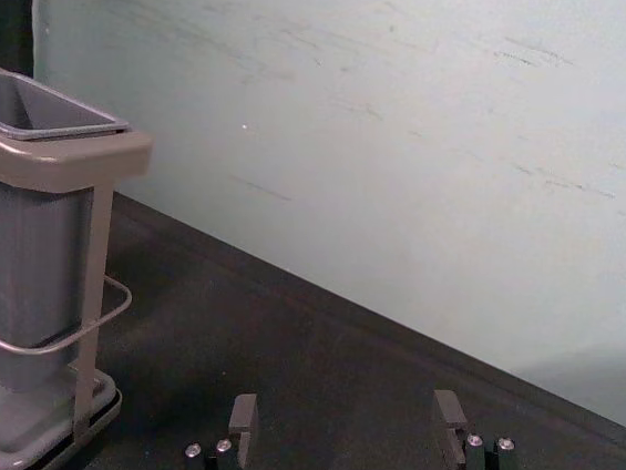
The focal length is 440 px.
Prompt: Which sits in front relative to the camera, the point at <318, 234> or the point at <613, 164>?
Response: I'd say the point at <613, 164>.

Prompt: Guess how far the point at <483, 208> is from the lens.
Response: Somewhere near 0.645 m.

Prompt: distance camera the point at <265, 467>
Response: 0.251 m.

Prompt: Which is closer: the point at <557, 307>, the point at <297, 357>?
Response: The point at <297, 357> is closer to the camera.

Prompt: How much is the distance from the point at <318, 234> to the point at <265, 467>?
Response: My estimate is 0.514 m.

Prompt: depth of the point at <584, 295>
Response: 0.640 m or so.

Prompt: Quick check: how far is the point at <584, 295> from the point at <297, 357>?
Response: Somewhere around 0.515 m.

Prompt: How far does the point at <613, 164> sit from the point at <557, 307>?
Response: 0.223 m or so.

